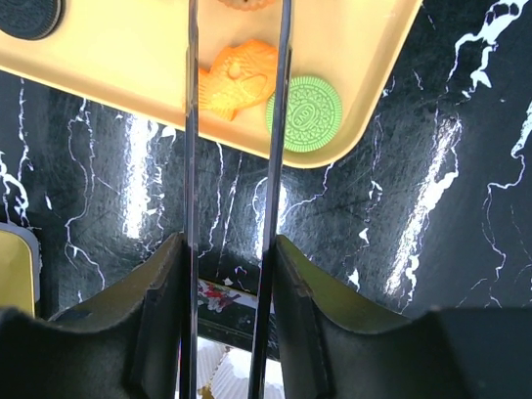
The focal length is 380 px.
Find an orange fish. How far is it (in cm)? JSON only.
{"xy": [239, 82], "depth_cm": 21.3}
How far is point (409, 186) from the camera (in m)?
0.243
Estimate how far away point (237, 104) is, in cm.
21.9
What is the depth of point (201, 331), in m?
0.239
